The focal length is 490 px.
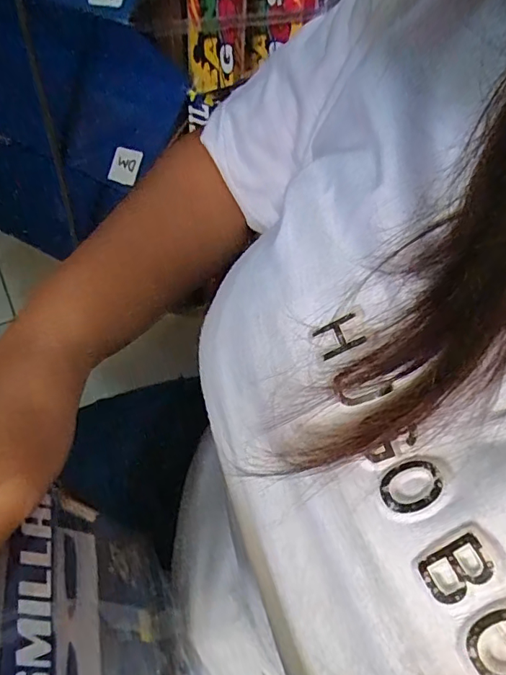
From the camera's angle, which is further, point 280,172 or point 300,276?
point 280,172

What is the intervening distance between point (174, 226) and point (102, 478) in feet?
0.554

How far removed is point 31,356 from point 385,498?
0.492 feet

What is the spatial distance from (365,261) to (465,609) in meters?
0.103

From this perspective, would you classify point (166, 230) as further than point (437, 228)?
Yes

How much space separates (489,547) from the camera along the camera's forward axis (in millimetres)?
128

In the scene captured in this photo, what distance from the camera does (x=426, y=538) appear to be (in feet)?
0.456

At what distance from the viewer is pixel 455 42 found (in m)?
0.169

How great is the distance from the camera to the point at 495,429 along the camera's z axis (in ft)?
0.467

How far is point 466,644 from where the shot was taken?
0.409ft

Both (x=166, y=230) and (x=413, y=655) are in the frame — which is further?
(x=166, y=230)

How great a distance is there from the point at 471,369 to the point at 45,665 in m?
0.184

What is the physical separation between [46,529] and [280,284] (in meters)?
0.147

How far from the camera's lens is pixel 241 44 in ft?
1.375

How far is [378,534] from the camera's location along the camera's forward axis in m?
0.145

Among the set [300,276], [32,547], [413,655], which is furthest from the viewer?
[32,547]

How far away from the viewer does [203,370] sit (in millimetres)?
240

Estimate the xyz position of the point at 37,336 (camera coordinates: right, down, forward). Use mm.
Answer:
(-94, -1, 214)

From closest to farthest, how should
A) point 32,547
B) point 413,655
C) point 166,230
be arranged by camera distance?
point 413,655 < point 32,547 < point 166,230

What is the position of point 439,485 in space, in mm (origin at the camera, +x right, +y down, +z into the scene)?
(54, 42, 144)

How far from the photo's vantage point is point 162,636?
0.265 metres

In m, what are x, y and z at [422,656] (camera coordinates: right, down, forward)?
(0.043, 0.080, 0.129)

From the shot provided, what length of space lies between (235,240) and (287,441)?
0.180m
